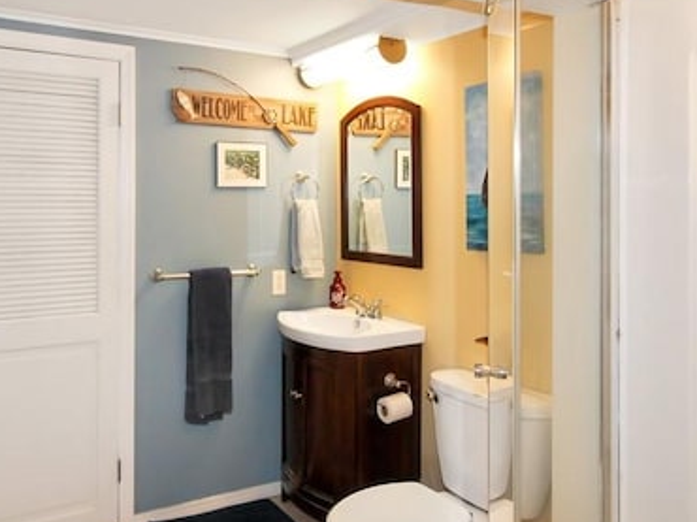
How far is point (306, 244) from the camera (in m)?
3.158
